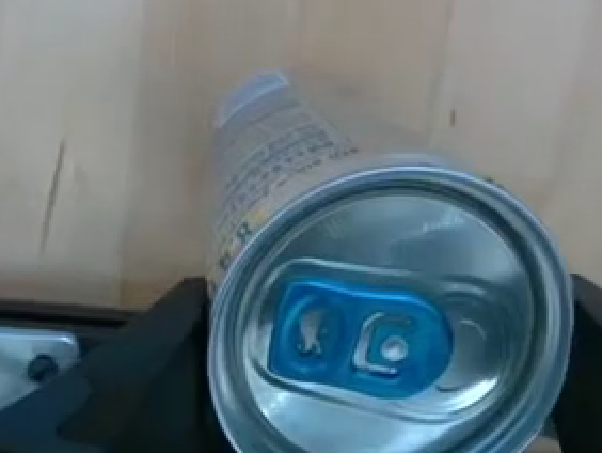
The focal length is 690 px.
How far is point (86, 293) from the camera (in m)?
0.227
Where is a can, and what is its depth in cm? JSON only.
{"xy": [387, 353], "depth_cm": 9.0}
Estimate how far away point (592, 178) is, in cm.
23.9
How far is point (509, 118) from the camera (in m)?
0.229
